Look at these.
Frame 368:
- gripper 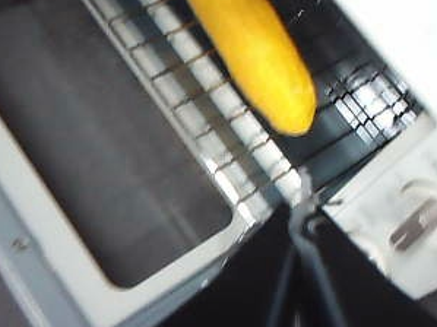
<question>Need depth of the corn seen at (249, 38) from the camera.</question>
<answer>39.1cm</answer>
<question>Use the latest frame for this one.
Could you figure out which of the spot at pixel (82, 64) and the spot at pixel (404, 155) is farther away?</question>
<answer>the spot at pixel (82, 64)</answer>
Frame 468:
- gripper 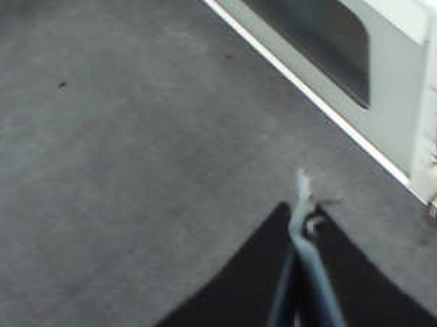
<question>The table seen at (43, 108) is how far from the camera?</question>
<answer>49.2cm</answer>
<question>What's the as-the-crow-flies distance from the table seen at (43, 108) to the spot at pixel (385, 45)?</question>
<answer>28.8cm</answer>
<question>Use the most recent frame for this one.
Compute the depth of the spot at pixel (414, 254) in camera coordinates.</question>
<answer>39.7cm</answer>
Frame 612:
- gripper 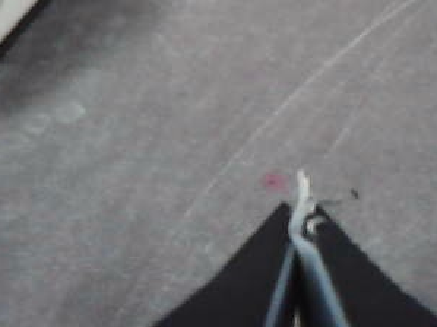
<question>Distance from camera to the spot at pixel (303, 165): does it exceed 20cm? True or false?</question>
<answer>true</answer>
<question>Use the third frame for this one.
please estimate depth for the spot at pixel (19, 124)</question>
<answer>34.0cm</answer>
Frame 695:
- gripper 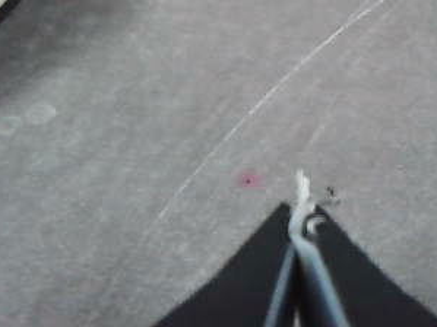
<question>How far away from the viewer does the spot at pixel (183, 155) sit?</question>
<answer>30.9cm</answer>
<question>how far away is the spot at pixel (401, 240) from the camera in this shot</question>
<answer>26.1cm</answer>
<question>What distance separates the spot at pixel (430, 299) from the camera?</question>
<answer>24.0cm</answer>
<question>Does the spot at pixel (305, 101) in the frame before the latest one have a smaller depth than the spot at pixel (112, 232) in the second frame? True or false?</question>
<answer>true</answer>
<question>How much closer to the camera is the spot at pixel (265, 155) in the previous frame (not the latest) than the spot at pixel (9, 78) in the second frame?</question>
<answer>20.1cm</answer>
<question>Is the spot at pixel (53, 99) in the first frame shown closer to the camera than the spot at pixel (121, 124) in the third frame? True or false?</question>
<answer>false</answer>
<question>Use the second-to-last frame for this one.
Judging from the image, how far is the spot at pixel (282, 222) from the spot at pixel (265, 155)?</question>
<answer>19.2cm</answer>
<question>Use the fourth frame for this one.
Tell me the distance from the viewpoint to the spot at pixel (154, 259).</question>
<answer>26.6cm</answer>
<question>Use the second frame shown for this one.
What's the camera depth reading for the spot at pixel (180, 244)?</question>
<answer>43.0cm</answer>
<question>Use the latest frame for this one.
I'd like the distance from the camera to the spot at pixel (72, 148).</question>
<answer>31.8cm</answer>
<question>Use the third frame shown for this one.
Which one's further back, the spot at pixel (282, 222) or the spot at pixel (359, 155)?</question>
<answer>the spot at pixel (359, 155)</answer>
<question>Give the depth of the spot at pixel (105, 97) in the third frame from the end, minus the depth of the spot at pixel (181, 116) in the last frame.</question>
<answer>15.7cm</answer>
